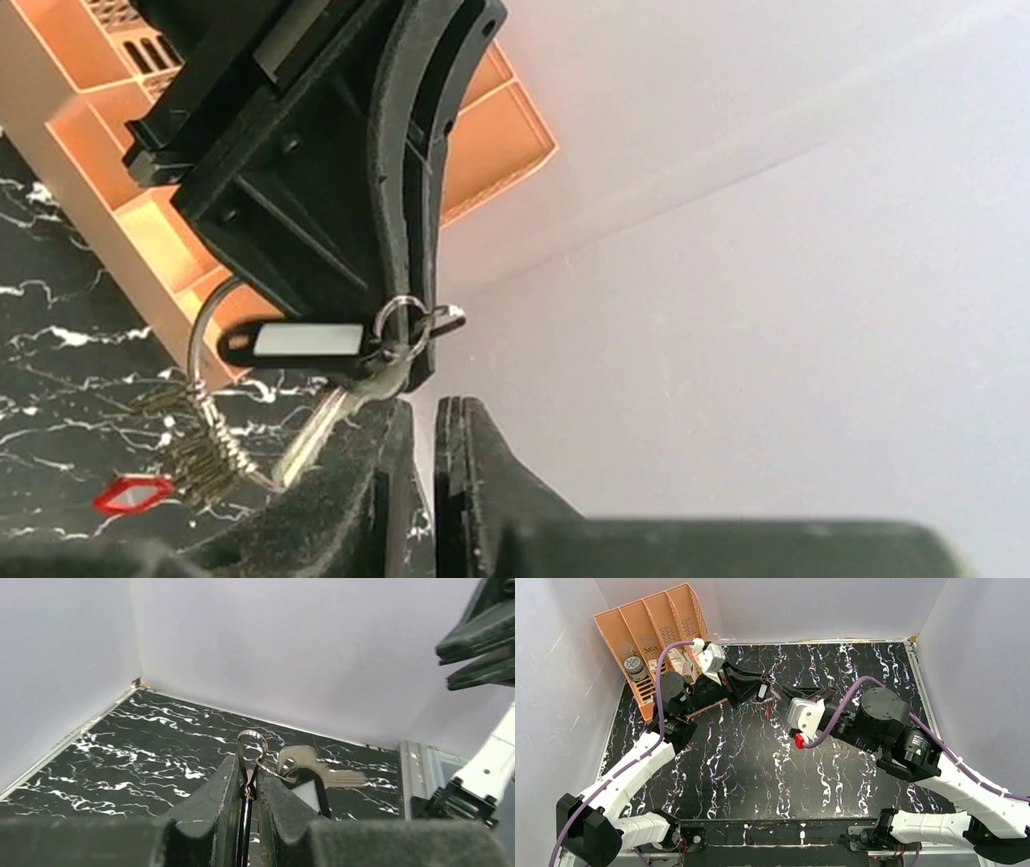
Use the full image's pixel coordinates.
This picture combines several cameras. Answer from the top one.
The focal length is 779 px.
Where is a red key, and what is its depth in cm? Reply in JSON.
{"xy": [135, 493], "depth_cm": 57.1}
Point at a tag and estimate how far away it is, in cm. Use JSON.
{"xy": [293, 344], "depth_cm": 23.4}
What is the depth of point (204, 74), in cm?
20.1
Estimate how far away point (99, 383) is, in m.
0.584
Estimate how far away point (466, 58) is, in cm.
22.7
